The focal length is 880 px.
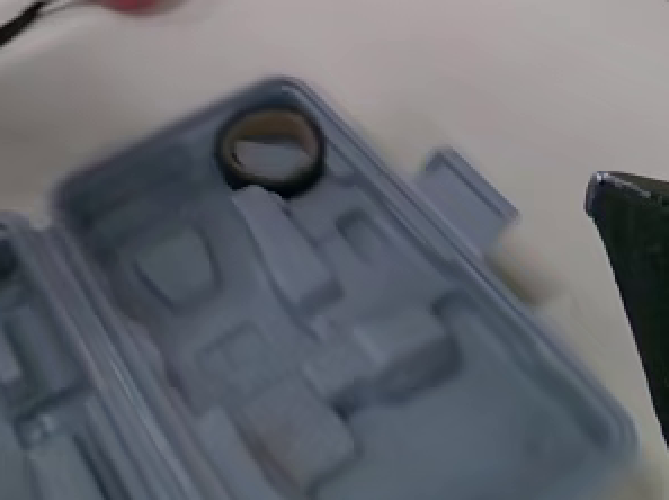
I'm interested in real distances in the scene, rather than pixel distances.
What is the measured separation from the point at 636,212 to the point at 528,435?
21.2 cm

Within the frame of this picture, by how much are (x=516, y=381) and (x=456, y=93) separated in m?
0.14

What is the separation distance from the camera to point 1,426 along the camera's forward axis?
0.29 m

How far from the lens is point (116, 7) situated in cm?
42.7

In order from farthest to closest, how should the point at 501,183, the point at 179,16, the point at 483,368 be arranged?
1. the point at 179,16
2. the point at 501,183
3. the point at 483,368

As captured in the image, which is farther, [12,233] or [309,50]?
[309,50]

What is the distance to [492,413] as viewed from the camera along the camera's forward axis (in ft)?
0.99

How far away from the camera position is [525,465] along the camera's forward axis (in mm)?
291

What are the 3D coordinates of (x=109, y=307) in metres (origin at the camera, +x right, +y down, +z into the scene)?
(-0.079, 0.020, 0.310)

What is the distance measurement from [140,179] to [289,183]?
0.200ft

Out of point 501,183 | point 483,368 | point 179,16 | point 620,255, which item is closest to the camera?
point 620,255

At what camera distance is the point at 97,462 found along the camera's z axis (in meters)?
0.28

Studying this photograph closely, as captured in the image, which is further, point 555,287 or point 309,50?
point 309,50

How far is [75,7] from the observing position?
1.409ft

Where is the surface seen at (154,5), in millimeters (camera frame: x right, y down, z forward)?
(-90, -123, 429)

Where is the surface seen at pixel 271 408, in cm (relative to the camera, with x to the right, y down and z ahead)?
(-2.1, 5.2, 30.0)

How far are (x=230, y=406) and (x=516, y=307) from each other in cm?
10.1

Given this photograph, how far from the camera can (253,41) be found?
0.41 metres

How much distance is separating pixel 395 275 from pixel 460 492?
7.8 centimetres

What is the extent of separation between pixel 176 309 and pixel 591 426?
14.2 centimetres

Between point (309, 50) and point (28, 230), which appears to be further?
point (309, 50)

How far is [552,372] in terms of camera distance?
303 mm

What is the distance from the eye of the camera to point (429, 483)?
0.29 meters
